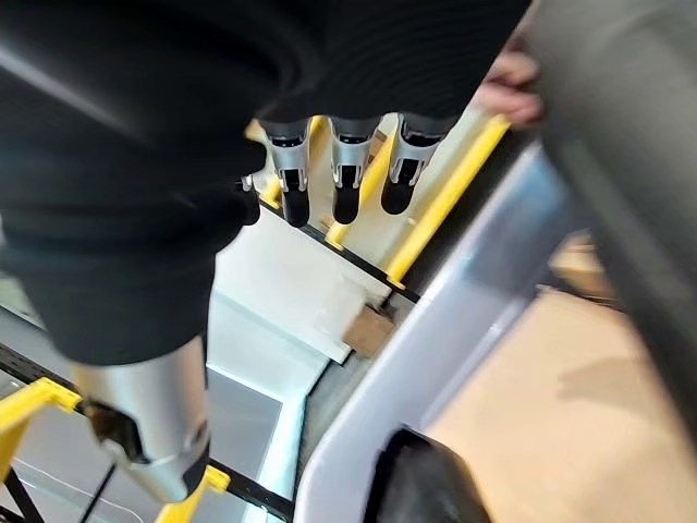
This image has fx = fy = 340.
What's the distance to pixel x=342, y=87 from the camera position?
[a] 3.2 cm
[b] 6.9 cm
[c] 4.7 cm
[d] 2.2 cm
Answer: [b] 6.9 cm
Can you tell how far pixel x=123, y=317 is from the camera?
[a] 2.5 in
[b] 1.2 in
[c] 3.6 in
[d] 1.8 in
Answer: [a] 2.5 in
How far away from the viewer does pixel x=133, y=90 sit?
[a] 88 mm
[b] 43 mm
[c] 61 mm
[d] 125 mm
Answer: [b] 43 mm
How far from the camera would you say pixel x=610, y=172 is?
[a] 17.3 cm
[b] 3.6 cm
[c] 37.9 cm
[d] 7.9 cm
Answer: [a] 17.3 cm
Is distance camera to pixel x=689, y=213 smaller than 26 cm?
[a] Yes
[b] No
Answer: [a] Yes
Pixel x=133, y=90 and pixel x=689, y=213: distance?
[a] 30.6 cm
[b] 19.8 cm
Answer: [b] 19.8 cm
